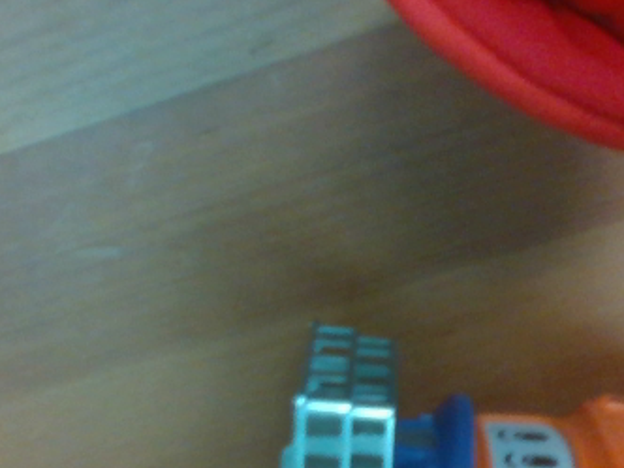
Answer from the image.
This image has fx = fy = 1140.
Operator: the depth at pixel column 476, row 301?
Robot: 7.0 in
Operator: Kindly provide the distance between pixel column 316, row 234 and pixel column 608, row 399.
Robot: 1.9 in
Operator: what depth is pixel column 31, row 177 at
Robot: 6.9 in
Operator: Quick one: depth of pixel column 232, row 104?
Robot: 6.8 in
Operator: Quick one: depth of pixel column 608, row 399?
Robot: 6.6 in
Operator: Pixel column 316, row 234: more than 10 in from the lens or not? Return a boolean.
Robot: false
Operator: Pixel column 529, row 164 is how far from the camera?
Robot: 6.9 in
